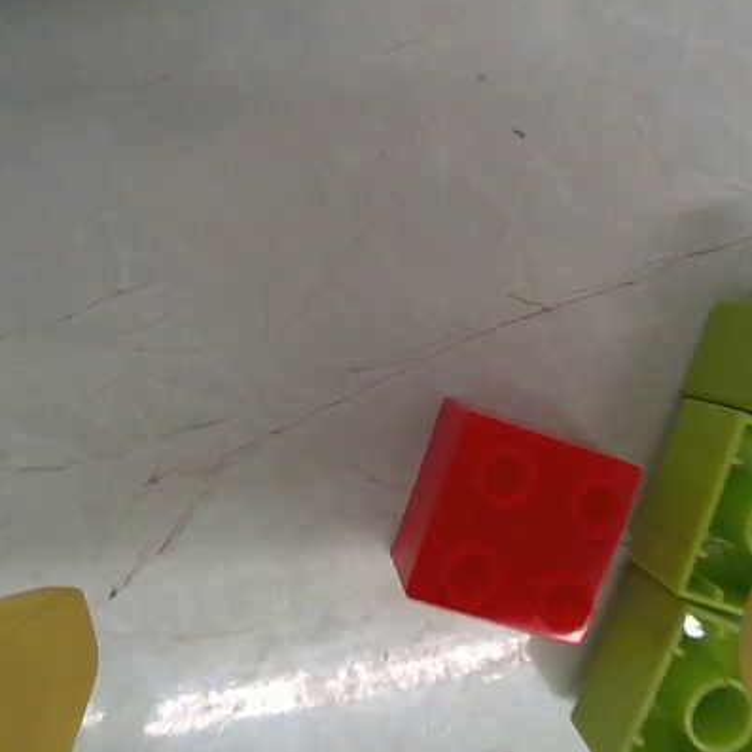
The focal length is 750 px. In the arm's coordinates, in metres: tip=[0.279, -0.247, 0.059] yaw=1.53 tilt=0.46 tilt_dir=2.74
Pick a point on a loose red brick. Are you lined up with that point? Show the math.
Loose red brick: at (516, 519)
Going straight down, the gripper lands at: (373, 537)
Error right in the image ≈ 0.021 m
Error up in the image ≈ 0.007 m
Image right, in the arm's axes = (cos(yaw), sin(yaw)) = (cos(1.53), sin(1.53)) = (0.041, 0.999)
Image up, in the arm's axes = (-sin(yaw), cos(yaw)) = (-0.999, 0.041)
Move = error right × image right + error up × image up = 0.021 × (0.041, 0.999) + 0.007 × (-0.999, 0.041) = (-0.006, 0.021) m
New position = tip + move = (0.279, -0.247) + (-0.006, 0.021) = (0.273, -0.226) m
Distance to move = √((-0.006)² + 0.021²) = 0.022 m
Lined up (within 0.02 m)? 0.022 ≥ 0.02, so no
